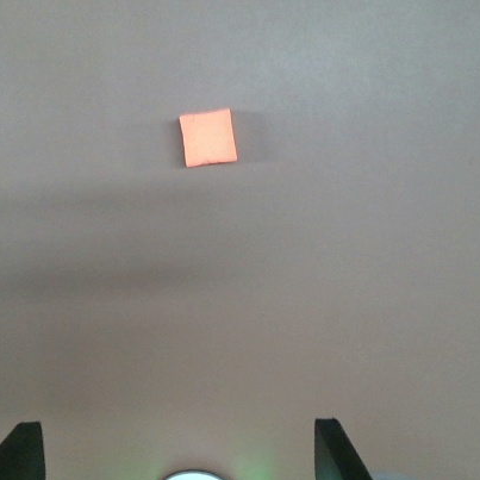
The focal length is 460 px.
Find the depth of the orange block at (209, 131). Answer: about 57.1 cm
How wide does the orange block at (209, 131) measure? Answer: about 6.1 cm
